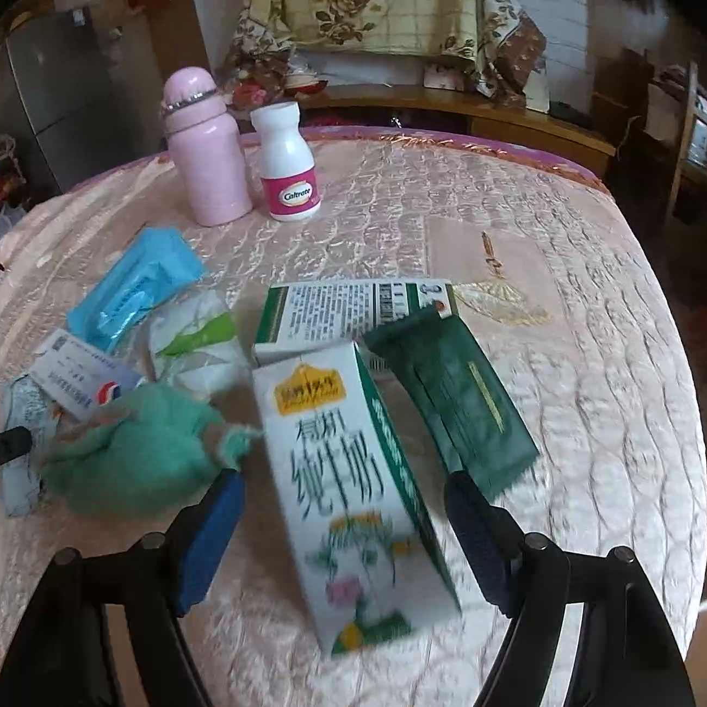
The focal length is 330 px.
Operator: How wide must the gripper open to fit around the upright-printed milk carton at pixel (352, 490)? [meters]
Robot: 0.046 meters.
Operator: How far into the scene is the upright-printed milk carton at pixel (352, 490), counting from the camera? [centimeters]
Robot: 10.8 centimeters.
